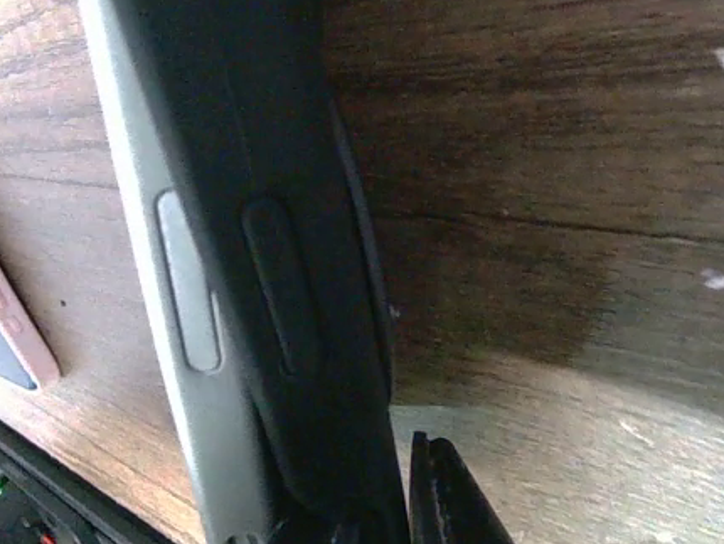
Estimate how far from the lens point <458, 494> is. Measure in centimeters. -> 7.4 centimeters
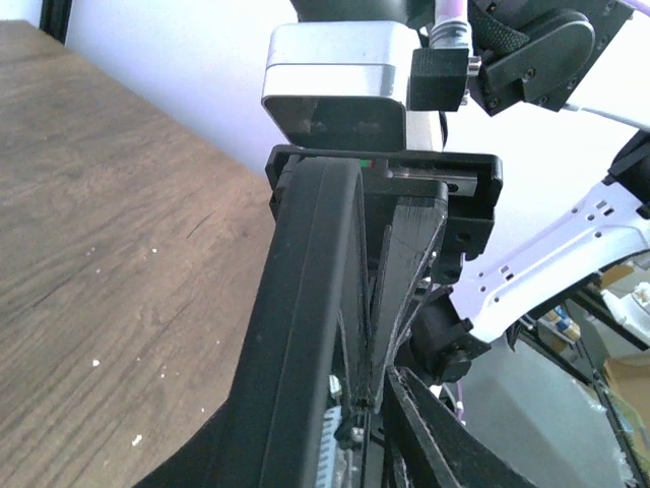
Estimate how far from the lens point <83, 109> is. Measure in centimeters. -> 58.0 centimeters
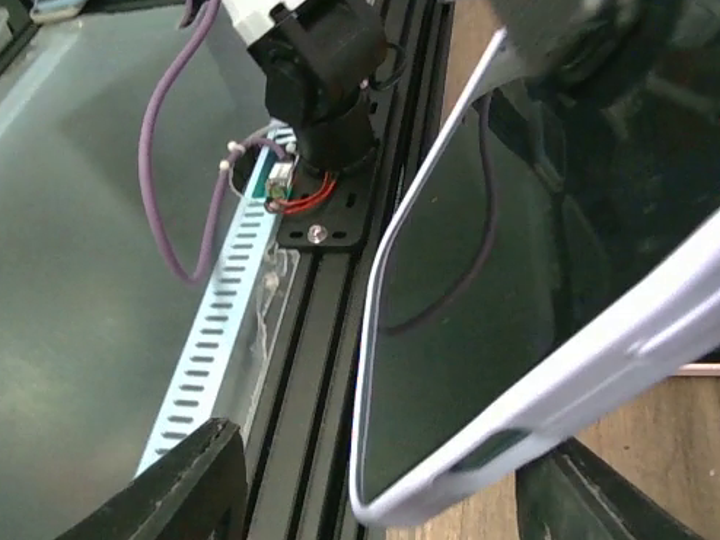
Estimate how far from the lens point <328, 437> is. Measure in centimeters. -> 35.6 centimeters
